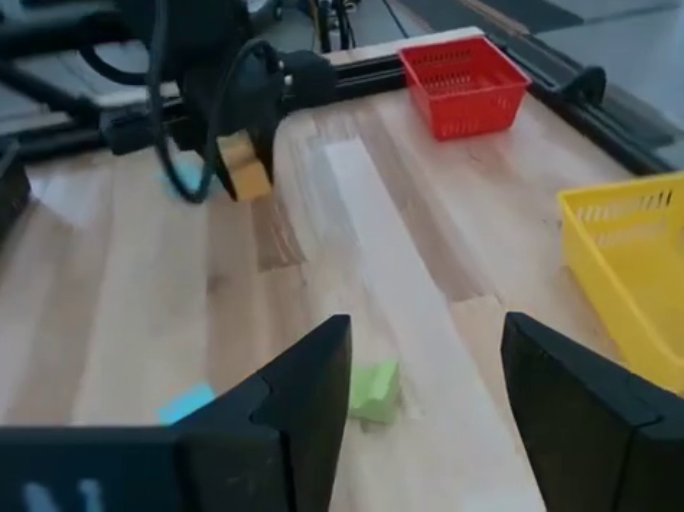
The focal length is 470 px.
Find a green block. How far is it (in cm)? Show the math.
Location: (374, 380)
Opposite edges: (373, 419), (376, 363)
Apparent size = sqrt((376 - 373)^2 + (419 - 363)^2) = 56 px
True size: about 3.5 cm
Depth = focal length * true size / apparent size = 470 * 3.5 / 56 = 29.4 cm
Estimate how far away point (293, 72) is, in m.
0.381
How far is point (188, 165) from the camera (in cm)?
51.9
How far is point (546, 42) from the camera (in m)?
3.042
